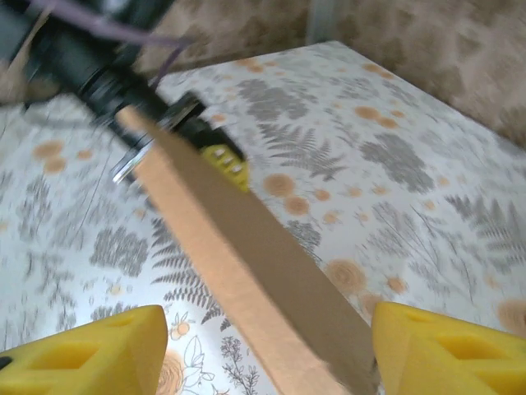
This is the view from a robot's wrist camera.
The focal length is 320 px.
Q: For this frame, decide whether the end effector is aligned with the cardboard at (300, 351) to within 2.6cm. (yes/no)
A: No.
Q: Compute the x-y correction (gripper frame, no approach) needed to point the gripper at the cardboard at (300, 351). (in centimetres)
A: right: 1.5, then down: 5.5
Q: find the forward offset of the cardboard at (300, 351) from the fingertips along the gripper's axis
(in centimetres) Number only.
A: 3.4
